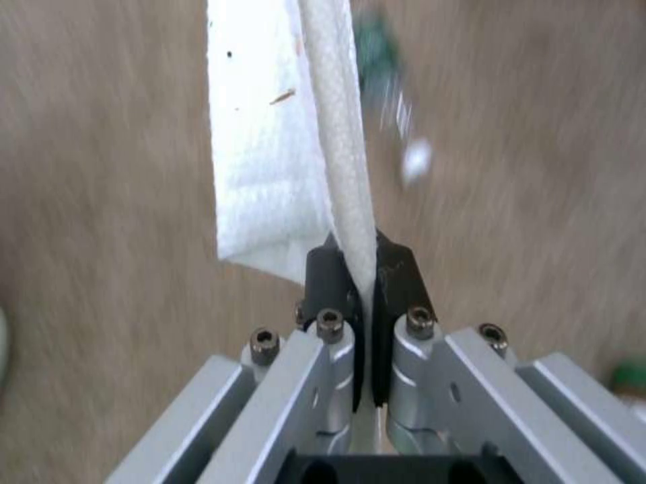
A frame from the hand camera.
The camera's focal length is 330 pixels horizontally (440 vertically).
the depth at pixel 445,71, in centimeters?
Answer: That's 45.1 cm.
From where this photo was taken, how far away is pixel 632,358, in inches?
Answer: About 14.8 in from the camera.
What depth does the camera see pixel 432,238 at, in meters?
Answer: I'd say 0.382 m.
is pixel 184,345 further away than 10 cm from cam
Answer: yes
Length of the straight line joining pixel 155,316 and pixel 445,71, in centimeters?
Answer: Roughly 42.8 cm in a straight line.
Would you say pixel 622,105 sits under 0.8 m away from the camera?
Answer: yes
